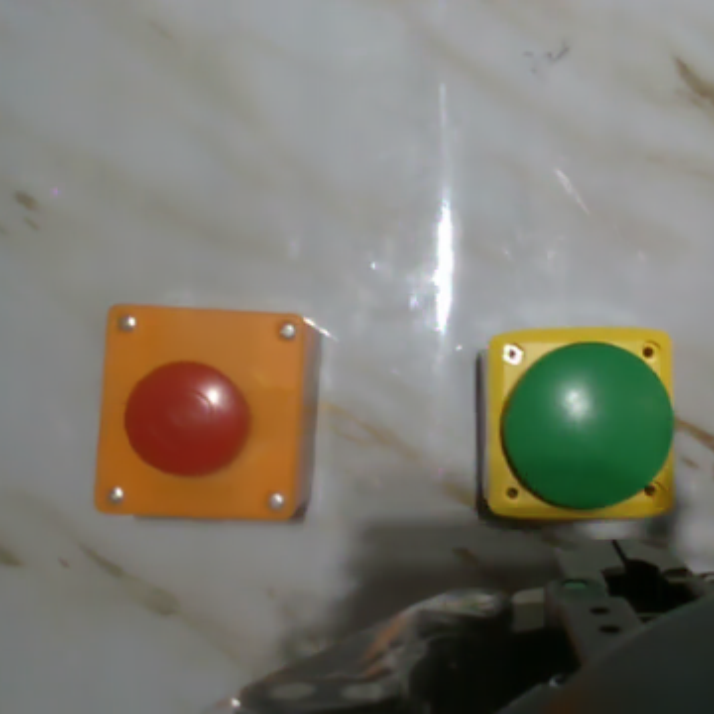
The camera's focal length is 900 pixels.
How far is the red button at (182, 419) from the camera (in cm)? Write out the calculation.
Real size ≈ 4.1 cm
Edge pixels: (125, 419), (248, 419)
Size in pixels = 248 − 125 = 123 px
Distance = focal length × real size / size in pixels = 900 × 4.1 / 123 = 30.0 cm
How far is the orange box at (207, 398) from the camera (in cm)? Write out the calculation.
Real size ≈ 7.8 cm
Edge pixels: (201, 519), (213, 309)
Size in pixels = √((213 − 201)² + (519 − 309)²) = 210 px
Distance = focal length × real size / size in pixels = 900 × 7.8 / 210 = 33.4 cm
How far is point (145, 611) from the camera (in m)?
0.39
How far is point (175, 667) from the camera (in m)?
0.39
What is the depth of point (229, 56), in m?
0.40
